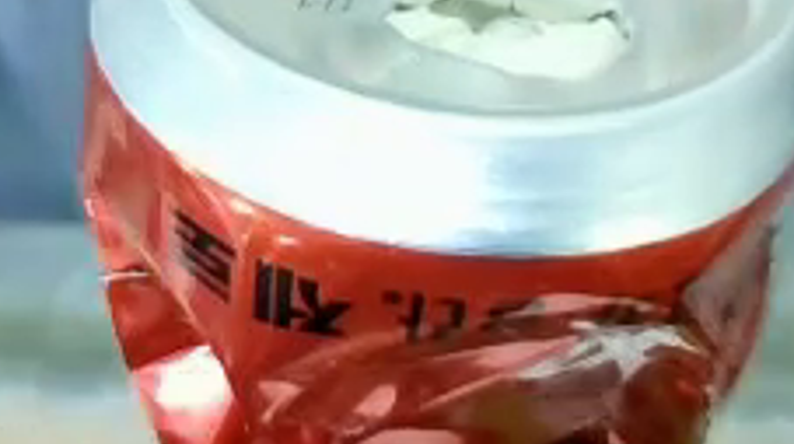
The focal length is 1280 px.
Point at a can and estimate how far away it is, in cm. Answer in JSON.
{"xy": [463, 75], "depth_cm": 10.6}
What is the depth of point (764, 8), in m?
0.106
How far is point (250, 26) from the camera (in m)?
0.108
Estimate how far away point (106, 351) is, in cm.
43.8
